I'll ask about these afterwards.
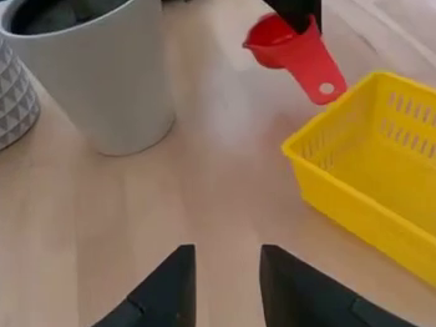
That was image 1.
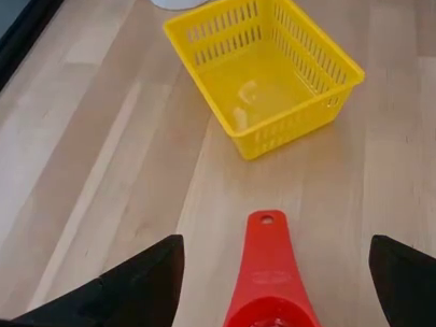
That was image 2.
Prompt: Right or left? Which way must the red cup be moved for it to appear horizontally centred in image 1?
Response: Left.

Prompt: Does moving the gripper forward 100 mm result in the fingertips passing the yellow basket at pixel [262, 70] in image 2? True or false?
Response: False.

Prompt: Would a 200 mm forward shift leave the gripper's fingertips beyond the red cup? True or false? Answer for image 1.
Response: False.

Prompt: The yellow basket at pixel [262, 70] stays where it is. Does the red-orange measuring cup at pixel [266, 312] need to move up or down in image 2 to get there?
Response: Up.

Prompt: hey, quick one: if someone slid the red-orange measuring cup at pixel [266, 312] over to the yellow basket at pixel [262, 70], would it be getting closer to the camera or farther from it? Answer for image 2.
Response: Farther.

